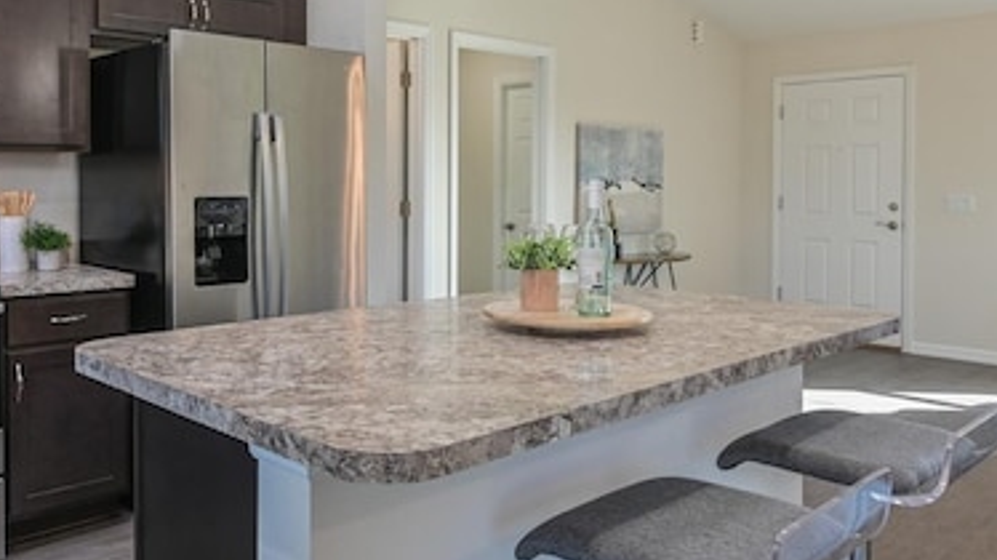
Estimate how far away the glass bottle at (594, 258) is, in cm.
195.8
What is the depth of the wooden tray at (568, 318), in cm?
185.1
